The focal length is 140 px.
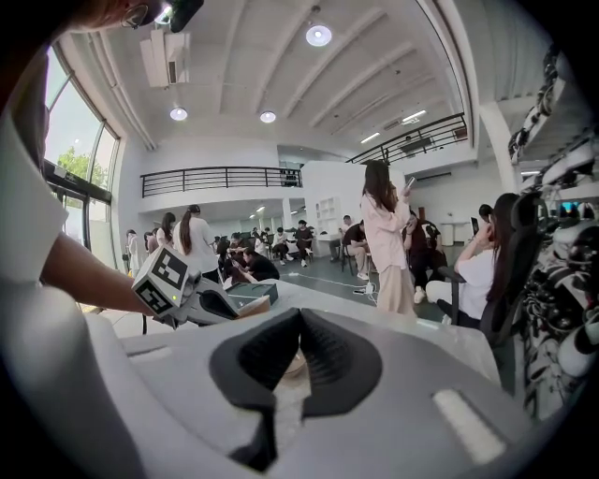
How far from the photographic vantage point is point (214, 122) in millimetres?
4314

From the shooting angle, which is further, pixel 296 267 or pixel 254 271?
pixel 296 267

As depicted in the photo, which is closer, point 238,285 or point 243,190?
point 238,285

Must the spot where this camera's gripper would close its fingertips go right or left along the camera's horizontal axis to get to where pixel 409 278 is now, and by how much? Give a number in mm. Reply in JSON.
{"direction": "right", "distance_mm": 961}

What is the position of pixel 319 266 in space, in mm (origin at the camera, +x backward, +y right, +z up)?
(-3804, 540, -745)

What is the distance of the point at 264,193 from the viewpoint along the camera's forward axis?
204.89 inches

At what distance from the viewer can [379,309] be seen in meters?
0.485

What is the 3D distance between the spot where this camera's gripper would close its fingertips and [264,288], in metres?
0.628

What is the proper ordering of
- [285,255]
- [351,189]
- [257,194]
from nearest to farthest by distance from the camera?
[351,189] → [285,255] → [257,194]

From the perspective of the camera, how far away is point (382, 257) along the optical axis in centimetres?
100.3

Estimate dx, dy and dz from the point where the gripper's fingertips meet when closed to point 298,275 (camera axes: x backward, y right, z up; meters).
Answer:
(-3.203, -0.036, -0.820)

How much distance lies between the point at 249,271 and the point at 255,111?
263.60 inches

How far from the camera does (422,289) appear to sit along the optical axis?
140.1cm

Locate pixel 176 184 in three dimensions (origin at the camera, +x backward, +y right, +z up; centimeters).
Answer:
(-389.6, -438.9, 193.4)

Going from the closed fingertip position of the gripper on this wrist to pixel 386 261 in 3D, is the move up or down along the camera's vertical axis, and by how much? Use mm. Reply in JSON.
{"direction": "down", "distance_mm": 118}

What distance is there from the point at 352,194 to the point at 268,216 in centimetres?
467.6

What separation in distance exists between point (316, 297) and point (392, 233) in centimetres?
74.7

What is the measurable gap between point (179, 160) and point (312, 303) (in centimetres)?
646.7

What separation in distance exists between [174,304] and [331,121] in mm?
8153

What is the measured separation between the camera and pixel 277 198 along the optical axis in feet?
18.020

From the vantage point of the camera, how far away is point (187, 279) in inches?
7.91

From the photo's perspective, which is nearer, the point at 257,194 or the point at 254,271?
the point at 254,271

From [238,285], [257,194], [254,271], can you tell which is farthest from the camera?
[257,194]

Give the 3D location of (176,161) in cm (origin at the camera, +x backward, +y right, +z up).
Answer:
(-385.1, -458.4, 289.0)

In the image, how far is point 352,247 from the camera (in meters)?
2.627

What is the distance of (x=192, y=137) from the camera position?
4.029 m

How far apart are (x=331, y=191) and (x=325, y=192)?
1.025ft
